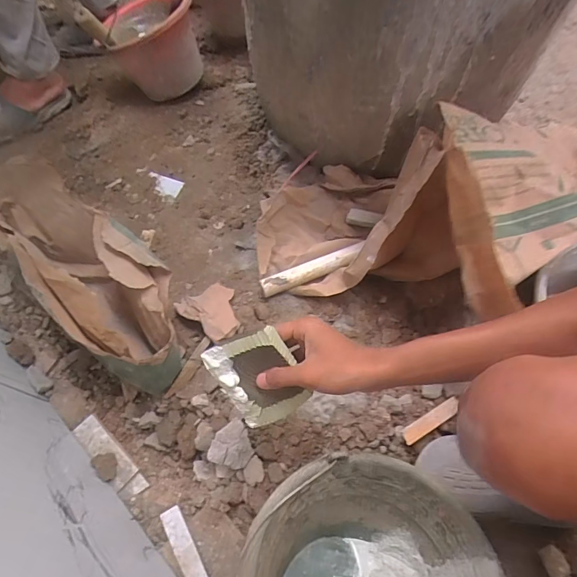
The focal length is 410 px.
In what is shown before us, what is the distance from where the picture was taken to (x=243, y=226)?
2.915ft

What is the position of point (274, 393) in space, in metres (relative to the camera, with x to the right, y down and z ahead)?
(-0.016, 0.121, 0.465)

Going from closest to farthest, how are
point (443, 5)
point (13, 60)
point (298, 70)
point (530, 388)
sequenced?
1. point (530, 388)
2. point (443, 5)
3. point (298, 70)
4. point (13, 60)

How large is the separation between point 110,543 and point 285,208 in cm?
60.3

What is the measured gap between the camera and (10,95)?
107.3 centimetres

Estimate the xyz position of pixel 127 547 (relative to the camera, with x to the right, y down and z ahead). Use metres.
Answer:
(-0.219, 0.352, 0.548)

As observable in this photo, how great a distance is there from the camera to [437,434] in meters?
0.653

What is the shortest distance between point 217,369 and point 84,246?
1.584 ft

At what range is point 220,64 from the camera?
1.206 meters

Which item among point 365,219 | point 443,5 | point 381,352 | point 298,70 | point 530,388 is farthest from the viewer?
point 365,219

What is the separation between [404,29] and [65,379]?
2.575ft

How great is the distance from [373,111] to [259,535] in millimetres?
649

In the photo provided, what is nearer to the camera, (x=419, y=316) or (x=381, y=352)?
(x=381, y=352)

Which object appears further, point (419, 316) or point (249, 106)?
point (249, 106)

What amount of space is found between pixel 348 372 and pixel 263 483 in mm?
316

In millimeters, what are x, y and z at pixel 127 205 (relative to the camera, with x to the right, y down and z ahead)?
(-367, -189, 946)

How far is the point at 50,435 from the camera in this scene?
1.992ft

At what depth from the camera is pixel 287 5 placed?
2.095ft

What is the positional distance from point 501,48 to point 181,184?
0.672m

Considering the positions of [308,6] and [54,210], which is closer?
[308,6]

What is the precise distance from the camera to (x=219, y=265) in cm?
82.3

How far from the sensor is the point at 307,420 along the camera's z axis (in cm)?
66.3

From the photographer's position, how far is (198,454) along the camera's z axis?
2.195 ft
